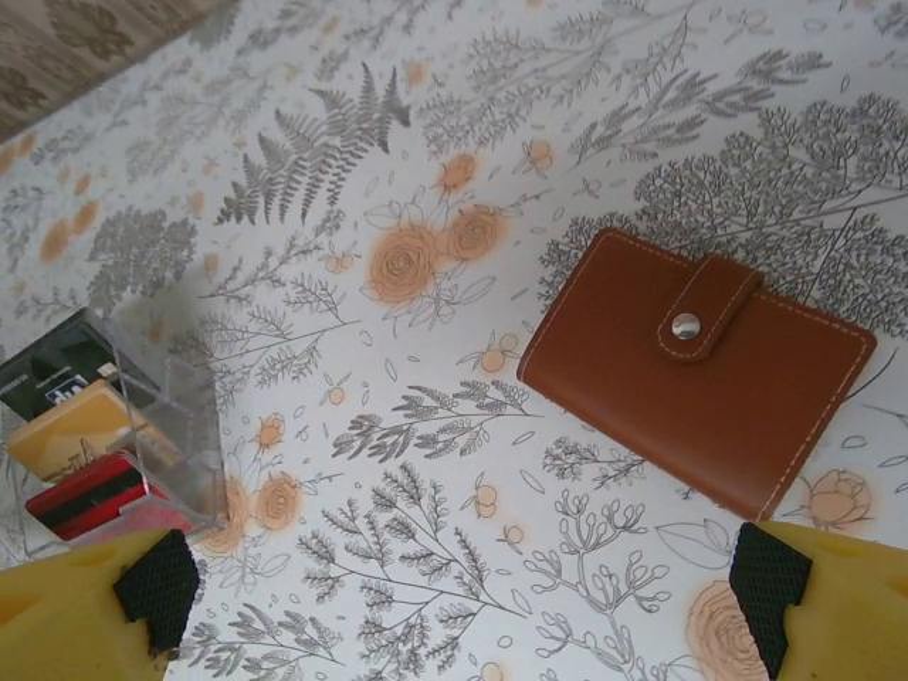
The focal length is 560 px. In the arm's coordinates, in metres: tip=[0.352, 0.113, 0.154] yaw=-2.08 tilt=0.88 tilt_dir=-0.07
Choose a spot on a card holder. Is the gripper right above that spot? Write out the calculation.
Card holder: pixel (695, 372)
Spot straight below the gripper: (630, 535)
Gap right in the image ≈ 0.034 m
Gap up in the image ≈ 0.054 m
Image right, in the arm's axes = (cos(yaw), sin(yaw)) = (cos(-2.08), sin(-2.08)) = (-0.487, -0.873)
Image up, in the arm's axes = (-sin(yaw), cos(yaw)) = (0.873, -0.487)
Move = gap right × image right + gap up × image up = 0.034 × (-0.487, -0.873) + 0.054 × (0.873, -0.487) = (0.031, -0.056) m
New position = tip + move = (0.352, 0.113) + (0.031, -0.056) = (0.383, 0.057) m
Length of the move = √(0.031² + (-0.056)²) = 0.064 m
Lined up (within 0.02 m)? 0.064 ≥ 0.02, so no
